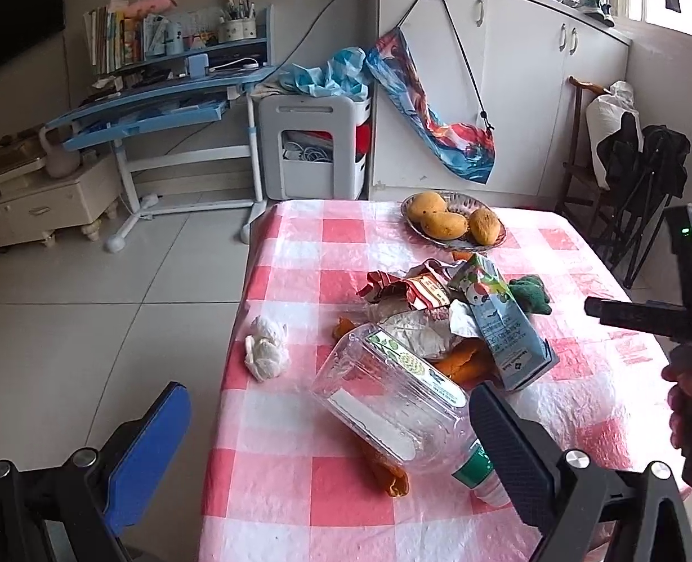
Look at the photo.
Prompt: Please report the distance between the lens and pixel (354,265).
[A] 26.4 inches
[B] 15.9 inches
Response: B

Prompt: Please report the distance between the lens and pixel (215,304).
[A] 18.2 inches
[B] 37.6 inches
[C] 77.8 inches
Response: B

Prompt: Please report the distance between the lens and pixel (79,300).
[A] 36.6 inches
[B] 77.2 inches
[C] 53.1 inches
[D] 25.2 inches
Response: A

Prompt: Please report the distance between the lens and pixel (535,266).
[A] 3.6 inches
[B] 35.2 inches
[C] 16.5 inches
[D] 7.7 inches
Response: C

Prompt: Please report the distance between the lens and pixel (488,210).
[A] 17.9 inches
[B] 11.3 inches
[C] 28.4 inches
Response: A

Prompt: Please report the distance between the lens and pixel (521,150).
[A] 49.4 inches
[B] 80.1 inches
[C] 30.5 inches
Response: A

